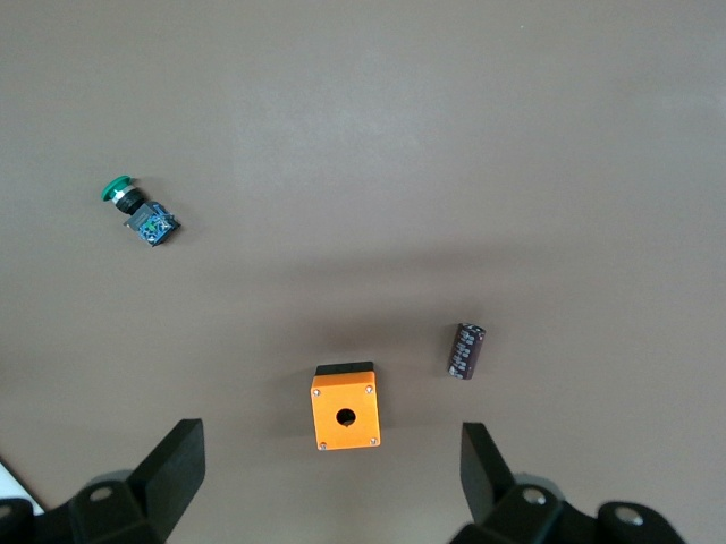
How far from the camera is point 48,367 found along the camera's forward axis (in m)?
0.542

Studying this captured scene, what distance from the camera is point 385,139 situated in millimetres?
491

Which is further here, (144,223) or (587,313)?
(587,313)

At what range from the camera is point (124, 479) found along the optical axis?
0.367ft

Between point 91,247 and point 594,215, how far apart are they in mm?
593

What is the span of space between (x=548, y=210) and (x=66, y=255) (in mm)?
569

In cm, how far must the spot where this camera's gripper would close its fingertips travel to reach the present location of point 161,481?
6.4

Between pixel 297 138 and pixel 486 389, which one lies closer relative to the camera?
pixel 297 138

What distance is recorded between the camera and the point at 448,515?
0.589 metres

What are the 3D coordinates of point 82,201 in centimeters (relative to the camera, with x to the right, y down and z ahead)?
(-32.8, -8.4, 50.3)

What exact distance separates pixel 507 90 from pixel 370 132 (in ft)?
0.518

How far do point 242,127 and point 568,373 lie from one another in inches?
19.34

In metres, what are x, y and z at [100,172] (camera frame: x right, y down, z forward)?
(-0.303, -0.115, 0.497)

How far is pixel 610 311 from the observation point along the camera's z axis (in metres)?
0.533

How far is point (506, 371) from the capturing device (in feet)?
1.796

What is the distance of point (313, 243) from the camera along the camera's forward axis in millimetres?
514

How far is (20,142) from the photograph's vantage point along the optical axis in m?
0.489

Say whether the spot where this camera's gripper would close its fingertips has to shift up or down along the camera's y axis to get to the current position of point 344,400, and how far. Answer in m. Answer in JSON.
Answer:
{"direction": "down", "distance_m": 0.082}

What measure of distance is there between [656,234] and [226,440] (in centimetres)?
58.7

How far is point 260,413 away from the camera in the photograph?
55.6 centimetres

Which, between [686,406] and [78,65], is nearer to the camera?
[78,65]

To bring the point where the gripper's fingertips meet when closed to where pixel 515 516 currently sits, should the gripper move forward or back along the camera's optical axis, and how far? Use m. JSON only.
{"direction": "back", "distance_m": 0.065}

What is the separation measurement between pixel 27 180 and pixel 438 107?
1.555ft

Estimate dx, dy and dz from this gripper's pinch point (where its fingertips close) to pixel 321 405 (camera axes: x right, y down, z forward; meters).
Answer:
(-0.039, 0.087, 0.327)

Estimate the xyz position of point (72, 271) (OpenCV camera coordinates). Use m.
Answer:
(-0.351, -0.003, 0.519)
